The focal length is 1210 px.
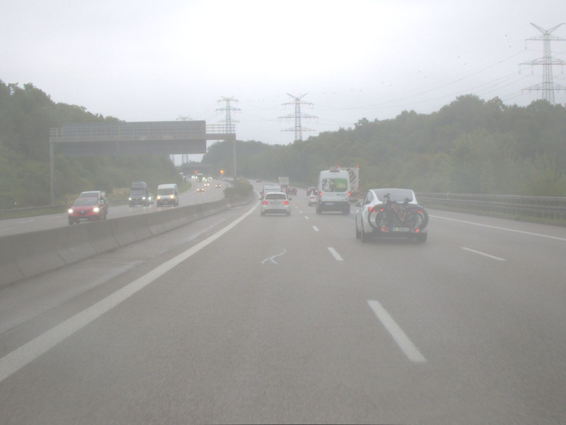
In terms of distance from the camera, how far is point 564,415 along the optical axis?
8.23m

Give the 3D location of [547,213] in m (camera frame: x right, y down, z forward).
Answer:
(13.39, 0.03, 61.35)

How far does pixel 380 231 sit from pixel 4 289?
16970 mm

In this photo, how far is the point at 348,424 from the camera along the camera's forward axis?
7986 mm

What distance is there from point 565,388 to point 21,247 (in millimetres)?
13295

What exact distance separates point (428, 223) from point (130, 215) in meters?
8.44

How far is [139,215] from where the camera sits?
118ft

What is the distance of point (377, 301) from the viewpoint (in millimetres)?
16613

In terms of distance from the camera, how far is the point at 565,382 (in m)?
9.69

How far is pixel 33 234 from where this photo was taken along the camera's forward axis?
21.7 meters

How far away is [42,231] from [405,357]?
1285 centimetres

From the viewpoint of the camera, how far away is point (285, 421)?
788cm

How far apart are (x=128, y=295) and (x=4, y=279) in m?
2.27

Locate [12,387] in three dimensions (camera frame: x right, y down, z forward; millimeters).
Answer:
(-2126, 1363, 9544)

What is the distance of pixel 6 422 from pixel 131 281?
12.3m

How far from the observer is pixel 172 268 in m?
23.6

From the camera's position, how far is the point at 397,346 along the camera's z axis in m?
11.8

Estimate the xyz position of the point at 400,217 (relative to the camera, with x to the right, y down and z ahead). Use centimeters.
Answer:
(324, 15, 3339)
